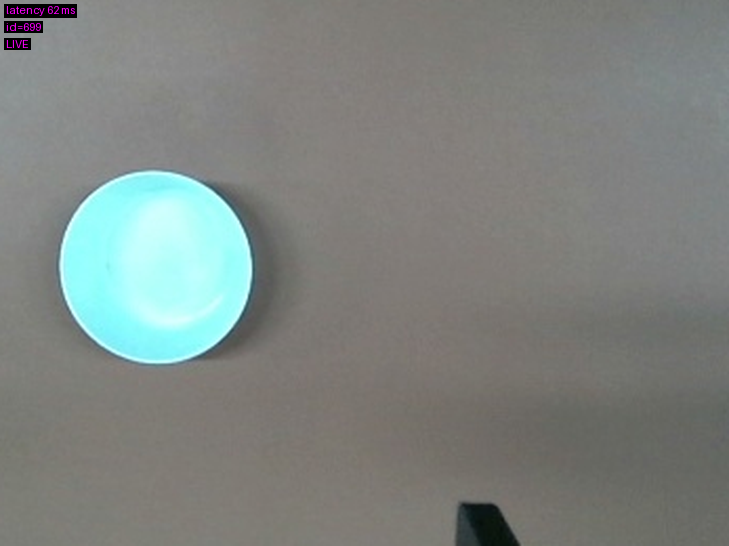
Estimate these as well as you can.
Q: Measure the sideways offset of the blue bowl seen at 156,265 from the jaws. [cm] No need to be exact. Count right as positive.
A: -7
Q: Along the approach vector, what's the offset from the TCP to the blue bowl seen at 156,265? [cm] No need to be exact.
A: 38
